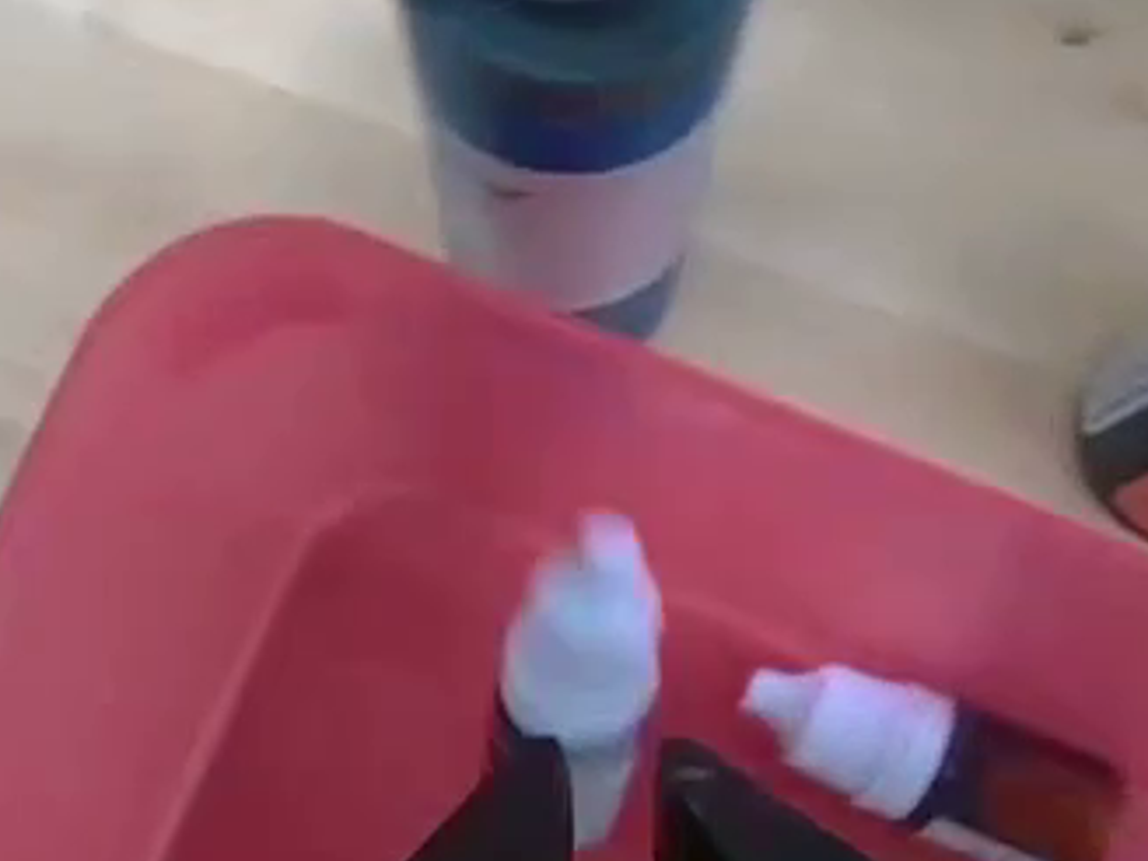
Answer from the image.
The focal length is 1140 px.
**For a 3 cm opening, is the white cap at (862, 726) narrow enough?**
Yep.

